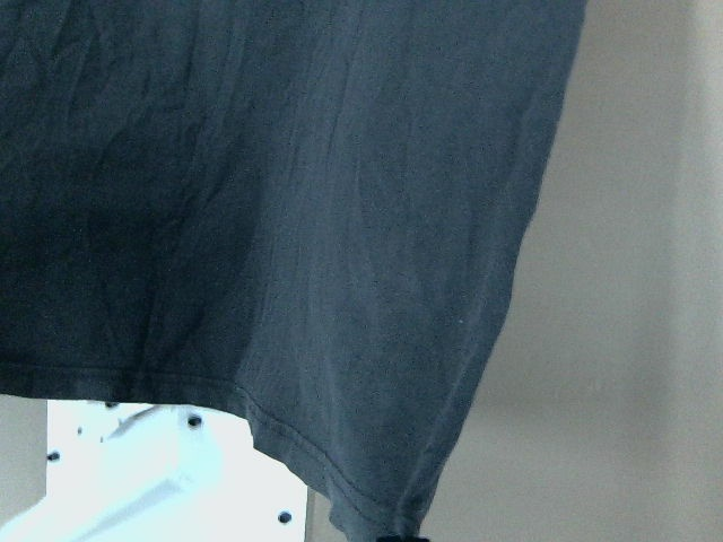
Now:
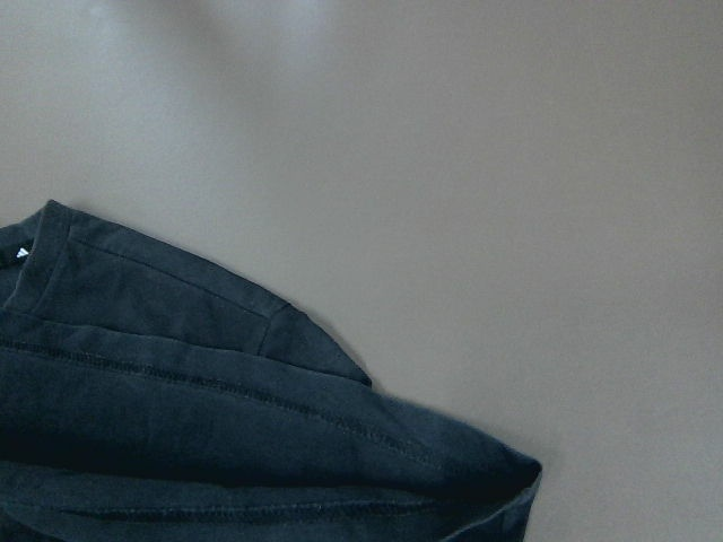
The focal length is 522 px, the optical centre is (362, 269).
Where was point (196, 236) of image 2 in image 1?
out of view
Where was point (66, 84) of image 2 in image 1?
out of view
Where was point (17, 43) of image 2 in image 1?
out of view
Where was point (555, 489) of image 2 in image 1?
out of view
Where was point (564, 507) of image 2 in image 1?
out of view
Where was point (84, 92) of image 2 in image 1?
out of view
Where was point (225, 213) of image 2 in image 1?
out of view
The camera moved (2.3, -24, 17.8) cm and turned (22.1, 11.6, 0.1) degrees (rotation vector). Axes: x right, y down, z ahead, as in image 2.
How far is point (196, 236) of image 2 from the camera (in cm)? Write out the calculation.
In image 1: out of view, so can't triangulate
Depth by eye ~ 29.2 cm
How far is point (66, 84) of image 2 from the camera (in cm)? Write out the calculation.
In image 1: out of view, so can't triangulate
Depth by eye ~ 33.9 cm
